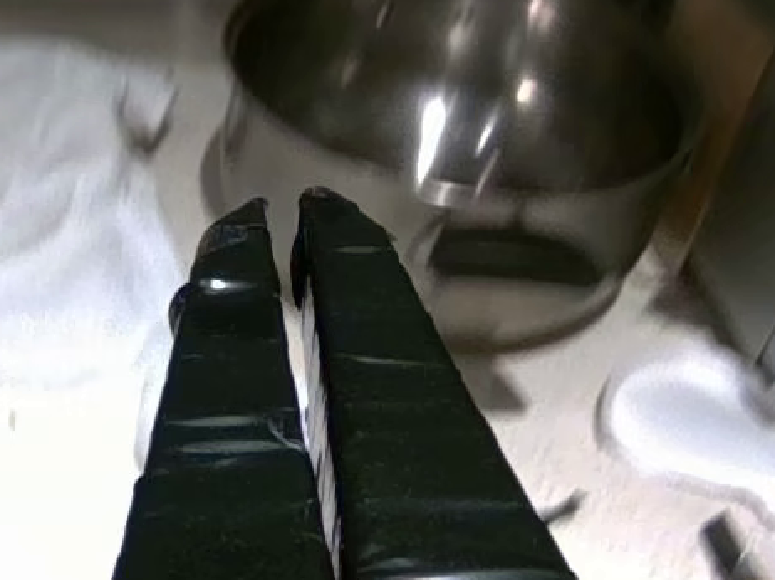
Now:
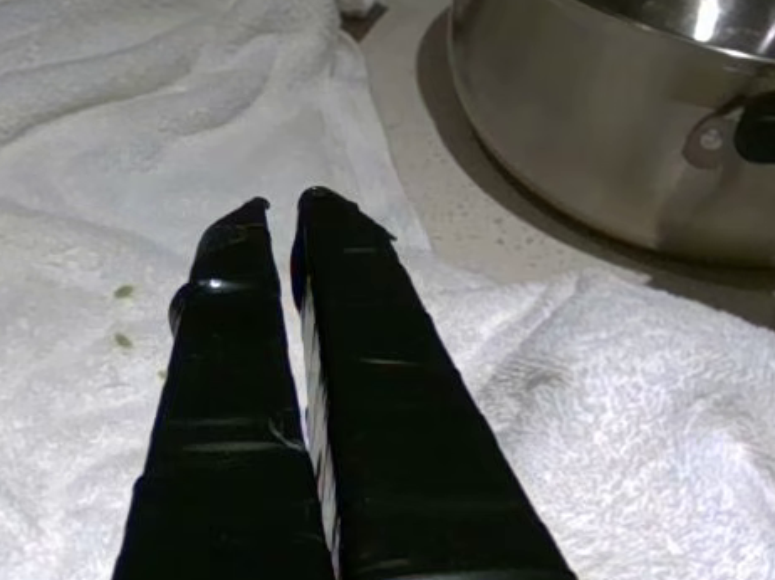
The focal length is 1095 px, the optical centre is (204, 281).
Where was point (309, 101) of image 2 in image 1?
[108, 221]
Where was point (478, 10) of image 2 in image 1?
[241, 139]
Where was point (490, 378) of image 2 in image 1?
hidden
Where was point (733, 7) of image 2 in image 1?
[454, 118]
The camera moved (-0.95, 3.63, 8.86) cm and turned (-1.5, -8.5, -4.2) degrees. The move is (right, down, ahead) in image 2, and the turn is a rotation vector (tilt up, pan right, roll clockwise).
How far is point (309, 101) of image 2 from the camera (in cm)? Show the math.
Same point in image 1: (108, 221)
Lens distortion: small
Corrected for the turn = (108, 221) rotated by (1.5, 8.5, 4.2) degrees = (276, 191)
Disparity in y = 191 - 101 = 90 px
Pixels from centre = 191 - 281 = -90 px
Depth = (focal length * move down - pixels from centre * move ahead) / disparity = (1095 * 3.63 - (-90) * 8.86) / 90 = (3974.85 - (-797.4)) / 90 = 4772.25 / 90 = 53.0 cm
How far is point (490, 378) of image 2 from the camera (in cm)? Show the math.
Same point in image 1: hidden, so can't triangulate
Depth: about 35.5 cm
